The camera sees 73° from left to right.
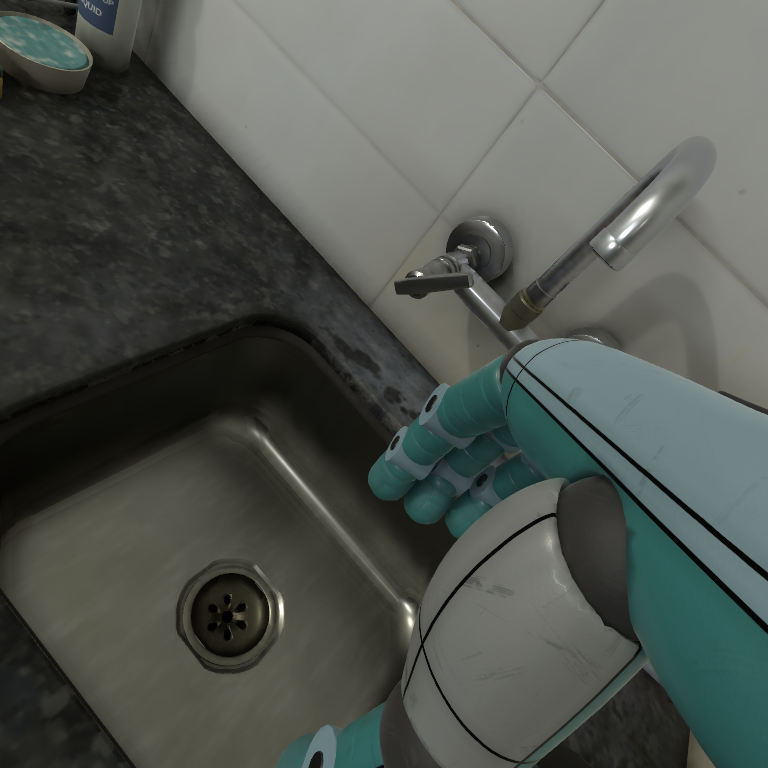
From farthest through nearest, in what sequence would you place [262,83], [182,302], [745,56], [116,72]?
[116,72] → [262,83] → [182,302] → [745,56]

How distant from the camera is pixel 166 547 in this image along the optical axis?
52.6 cm

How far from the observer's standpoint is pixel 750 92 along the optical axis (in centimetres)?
37.7

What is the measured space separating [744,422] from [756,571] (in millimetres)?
26

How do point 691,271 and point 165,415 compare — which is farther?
point 165,415

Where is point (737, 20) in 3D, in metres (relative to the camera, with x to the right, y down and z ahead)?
(0.251, -0.258, 0.366)

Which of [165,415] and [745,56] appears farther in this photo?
[165,415]

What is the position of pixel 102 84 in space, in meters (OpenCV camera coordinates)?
(-0.333, -0.354, 0.610)

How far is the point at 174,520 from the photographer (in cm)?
54.4

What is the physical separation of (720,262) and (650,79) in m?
0.16

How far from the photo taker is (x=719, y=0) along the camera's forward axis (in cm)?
36.7

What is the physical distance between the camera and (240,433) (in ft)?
2.10

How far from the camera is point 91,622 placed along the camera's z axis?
456 millimetres

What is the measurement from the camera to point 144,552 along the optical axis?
51.2 centimetres

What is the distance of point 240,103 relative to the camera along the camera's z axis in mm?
626

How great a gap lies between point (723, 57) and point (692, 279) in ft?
0.54

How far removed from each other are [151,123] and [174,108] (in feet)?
0.20

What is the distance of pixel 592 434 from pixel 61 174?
0.57 m

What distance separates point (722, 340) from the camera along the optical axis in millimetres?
447

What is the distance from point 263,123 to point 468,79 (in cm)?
26.6

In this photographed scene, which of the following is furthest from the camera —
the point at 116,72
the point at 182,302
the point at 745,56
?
the point at 116,72

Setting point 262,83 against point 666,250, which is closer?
point 666,250

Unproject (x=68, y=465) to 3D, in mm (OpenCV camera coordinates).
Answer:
(-279, 72, 456)
